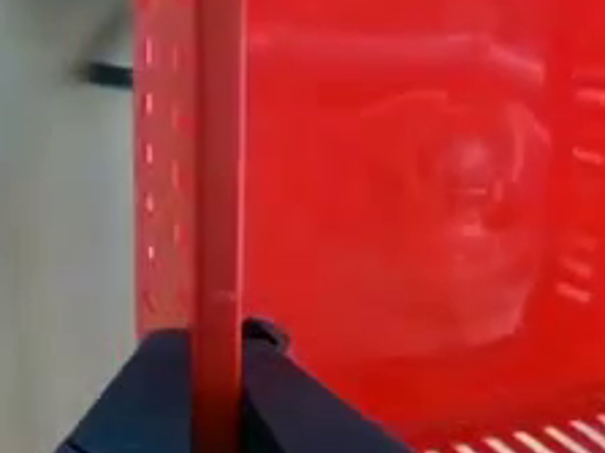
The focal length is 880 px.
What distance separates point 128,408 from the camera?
79mm

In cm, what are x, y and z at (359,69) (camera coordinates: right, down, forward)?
(1.1, -3.4, 19.8)

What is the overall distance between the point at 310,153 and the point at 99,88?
0.28 m

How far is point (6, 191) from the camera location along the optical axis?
0.40 metres

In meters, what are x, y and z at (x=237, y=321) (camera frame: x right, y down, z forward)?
(-0.007, 0.009, 0.088)

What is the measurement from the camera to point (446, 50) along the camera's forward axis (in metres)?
0.21

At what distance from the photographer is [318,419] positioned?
0.08m

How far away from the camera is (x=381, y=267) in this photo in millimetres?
206

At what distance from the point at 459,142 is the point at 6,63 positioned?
28.0 cm

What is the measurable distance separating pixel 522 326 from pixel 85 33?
30.8cm

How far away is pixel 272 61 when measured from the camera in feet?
0.62

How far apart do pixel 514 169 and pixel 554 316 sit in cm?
3.7

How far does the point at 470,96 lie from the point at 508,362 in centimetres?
6.3

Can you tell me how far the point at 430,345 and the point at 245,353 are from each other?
4.77 inches

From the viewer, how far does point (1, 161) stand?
1.322 ft

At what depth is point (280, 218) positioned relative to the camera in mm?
195

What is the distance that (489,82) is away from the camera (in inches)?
8.34

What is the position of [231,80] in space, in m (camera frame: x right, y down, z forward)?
(-0.007, -0.014, 0.084)
